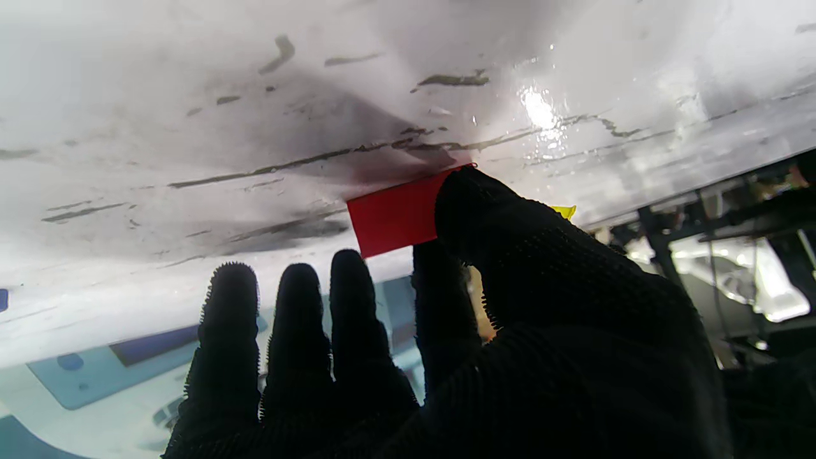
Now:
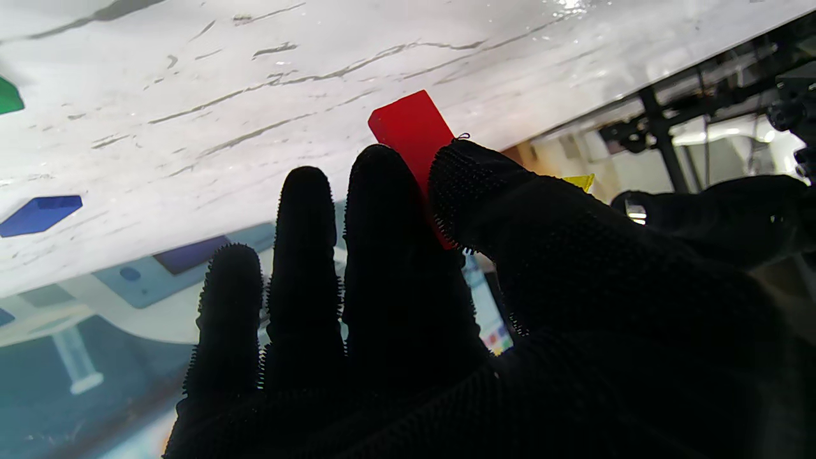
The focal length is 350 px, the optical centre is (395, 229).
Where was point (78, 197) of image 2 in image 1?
[4, 292]
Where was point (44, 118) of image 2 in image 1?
out of view
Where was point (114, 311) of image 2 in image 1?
[35, 413]
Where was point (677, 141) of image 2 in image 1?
[676, 256]
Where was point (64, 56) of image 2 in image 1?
out of view
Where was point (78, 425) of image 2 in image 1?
out of view
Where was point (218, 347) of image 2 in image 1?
on the gripper
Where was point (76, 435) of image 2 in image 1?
out of view
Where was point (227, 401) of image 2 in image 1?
on the gripper
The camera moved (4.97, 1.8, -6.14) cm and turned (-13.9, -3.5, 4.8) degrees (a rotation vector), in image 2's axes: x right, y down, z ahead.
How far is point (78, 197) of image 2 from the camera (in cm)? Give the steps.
Same point in image 1: (4, 292)
Lens distortion: too large to triangulate
Depth by eye ≈ 16.8 cm
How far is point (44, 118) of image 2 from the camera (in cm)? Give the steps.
Same point in image 1: out of view, so can't triangulate
Depth by eye ≈ 10.3 cm
